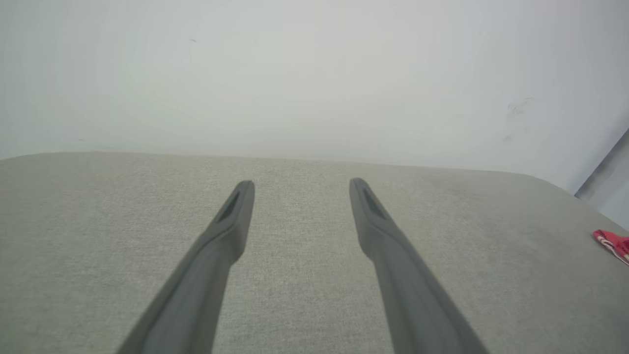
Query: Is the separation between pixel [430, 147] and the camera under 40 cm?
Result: nope
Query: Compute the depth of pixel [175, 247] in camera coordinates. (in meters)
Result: 0.234 m
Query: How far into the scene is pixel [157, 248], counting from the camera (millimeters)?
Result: 229 mm
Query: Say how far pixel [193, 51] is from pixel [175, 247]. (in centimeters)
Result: 40.4 cm
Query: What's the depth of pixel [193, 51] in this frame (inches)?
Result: 18.6 in
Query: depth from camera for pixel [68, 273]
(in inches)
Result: 7.7 in
